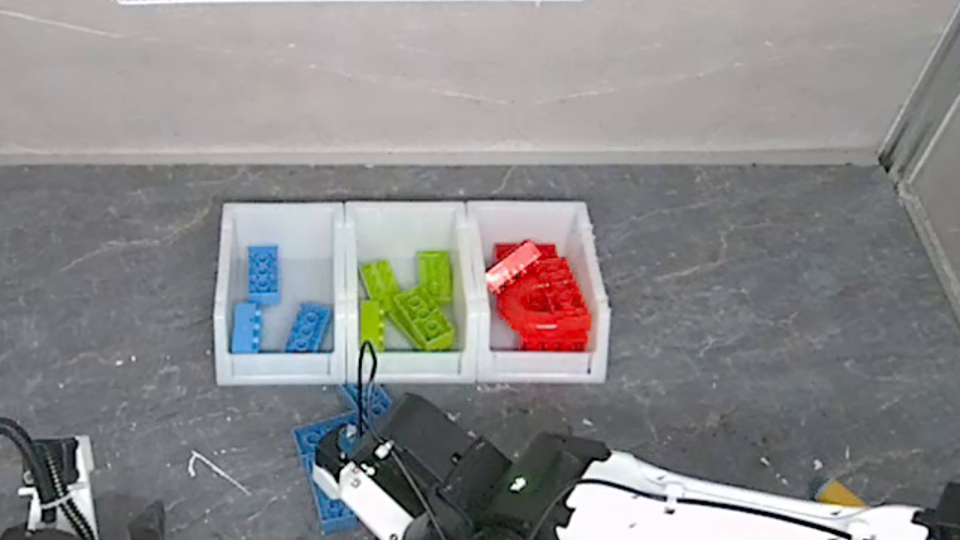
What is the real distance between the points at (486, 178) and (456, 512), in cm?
61.1
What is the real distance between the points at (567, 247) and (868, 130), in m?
0.424
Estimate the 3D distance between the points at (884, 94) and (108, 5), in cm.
84.9
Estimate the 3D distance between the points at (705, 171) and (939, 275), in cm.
27.7
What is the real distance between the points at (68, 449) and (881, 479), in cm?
72.1
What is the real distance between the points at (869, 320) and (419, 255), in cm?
45.9
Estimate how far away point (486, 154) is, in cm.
126.5
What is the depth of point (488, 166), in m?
1.240
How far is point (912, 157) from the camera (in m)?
1.248
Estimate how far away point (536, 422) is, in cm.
100.5
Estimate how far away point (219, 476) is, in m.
0.985
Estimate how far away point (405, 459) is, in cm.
67.2
